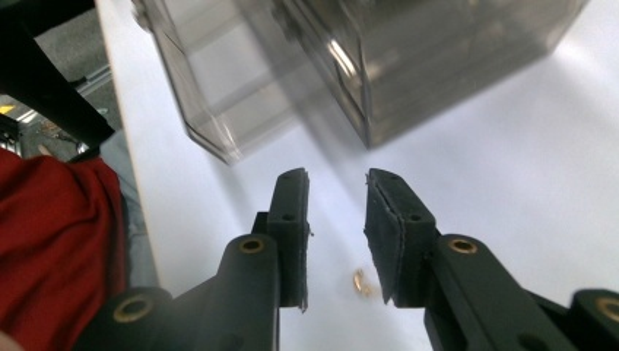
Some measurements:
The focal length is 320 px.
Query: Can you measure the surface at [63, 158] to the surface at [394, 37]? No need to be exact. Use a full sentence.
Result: The surface at [394, 37] lies at a distance from the surface at [63, 158] of about 59 inches.
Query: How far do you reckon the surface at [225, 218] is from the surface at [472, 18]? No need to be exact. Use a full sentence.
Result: The surface at [225, 218] and the surface at [472, 18] sit about 7 inches from each other.
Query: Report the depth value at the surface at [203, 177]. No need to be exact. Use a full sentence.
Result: The surface at [203, 177] has a depth from the camera of 9 inches.
